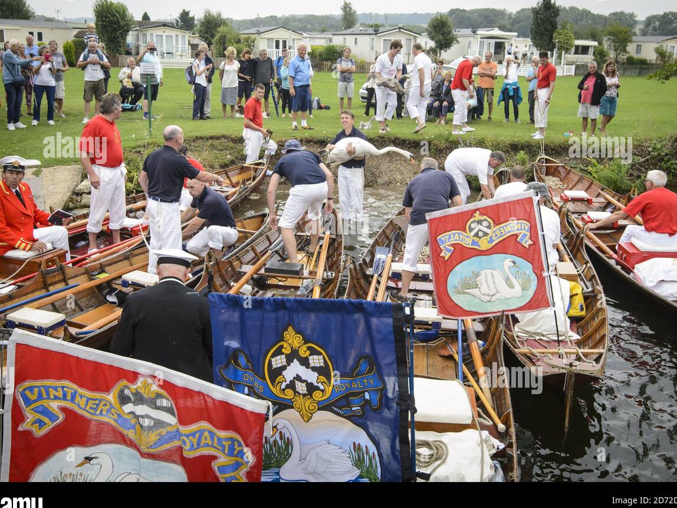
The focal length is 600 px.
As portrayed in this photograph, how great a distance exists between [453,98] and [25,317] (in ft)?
51.1

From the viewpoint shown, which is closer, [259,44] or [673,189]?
[673,189]

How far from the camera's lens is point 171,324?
490 centimetres

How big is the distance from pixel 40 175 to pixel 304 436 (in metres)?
13.4

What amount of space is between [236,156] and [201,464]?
15049 millimetres

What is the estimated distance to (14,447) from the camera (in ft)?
14.1

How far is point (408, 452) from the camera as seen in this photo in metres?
4.27

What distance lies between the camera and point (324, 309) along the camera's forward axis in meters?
4.30

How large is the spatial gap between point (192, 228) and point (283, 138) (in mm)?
9134

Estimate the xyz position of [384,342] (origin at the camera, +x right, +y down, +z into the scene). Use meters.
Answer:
(0.33, 0.63, 4.23)

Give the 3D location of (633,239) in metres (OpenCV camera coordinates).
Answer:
(5.46, -0.26, 11.05)

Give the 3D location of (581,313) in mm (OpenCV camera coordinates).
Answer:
(3707, 901, 9107)

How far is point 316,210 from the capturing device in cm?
1068

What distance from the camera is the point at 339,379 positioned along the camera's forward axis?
14.1 ft

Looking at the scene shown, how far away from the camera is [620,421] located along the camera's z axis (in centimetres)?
785

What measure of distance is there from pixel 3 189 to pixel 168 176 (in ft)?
7.82

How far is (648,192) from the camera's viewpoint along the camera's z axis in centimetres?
1049

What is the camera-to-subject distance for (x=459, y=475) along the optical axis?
16.6ft

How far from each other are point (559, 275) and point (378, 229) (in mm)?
6133
